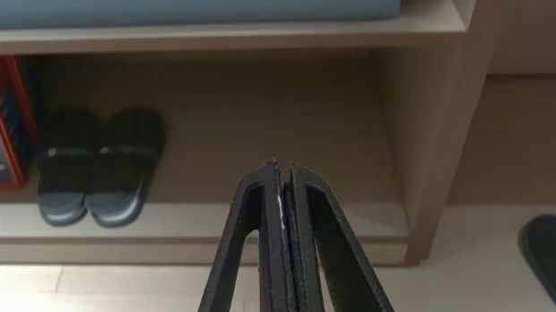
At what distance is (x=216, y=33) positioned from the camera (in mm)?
685

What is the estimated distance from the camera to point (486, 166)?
44.53 inches

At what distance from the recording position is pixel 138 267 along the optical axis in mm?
947

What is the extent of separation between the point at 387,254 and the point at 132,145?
0.470 metres

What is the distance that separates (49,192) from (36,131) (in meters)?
0.160

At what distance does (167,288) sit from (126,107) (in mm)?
397

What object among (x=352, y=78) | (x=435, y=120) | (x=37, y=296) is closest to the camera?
(x=435, y=120)

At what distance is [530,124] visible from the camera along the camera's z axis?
3.991ft

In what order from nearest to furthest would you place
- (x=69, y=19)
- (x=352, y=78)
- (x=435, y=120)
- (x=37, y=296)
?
(x=69, y=19) < (x=435, y=120) < (x=37, y=296) < (x=352, y=78)

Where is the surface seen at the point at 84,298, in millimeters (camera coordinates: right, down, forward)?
(-312, 228, 901)

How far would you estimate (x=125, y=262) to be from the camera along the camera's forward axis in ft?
3.103

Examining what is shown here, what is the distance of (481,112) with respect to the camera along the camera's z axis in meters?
1.236

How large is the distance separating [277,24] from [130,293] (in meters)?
0.490

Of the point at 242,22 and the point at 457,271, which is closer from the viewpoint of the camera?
the point at 242,22

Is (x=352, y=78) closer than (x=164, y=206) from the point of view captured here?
No

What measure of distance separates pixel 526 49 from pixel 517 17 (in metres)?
0.091

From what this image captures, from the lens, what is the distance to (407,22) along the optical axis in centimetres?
69.8

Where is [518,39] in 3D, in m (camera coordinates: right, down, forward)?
(0.496, -0.239, 1.279)

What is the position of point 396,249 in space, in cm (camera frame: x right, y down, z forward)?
(18.7, 14.9, 93.3)

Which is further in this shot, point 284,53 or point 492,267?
point 284,53

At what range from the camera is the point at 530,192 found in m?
1.082

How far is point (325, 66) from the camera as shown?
1234 mm

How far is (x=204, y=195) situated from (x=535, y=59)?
798mm
